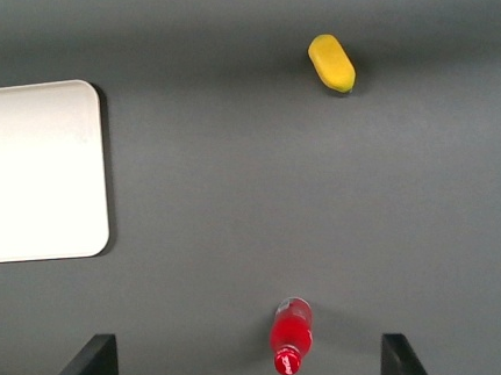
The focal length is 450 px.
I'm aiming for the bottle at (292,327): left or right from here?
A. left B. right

B

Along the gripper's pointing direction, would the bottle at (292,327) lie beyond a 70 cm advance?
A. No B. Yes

A

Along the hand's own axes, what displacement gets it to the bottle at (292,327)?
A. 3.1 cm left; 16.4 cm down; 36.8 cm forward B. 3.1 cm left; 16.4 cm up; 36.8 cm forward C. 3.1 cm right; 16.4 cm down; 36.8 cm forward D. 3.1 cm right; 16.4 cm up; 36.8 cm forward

C

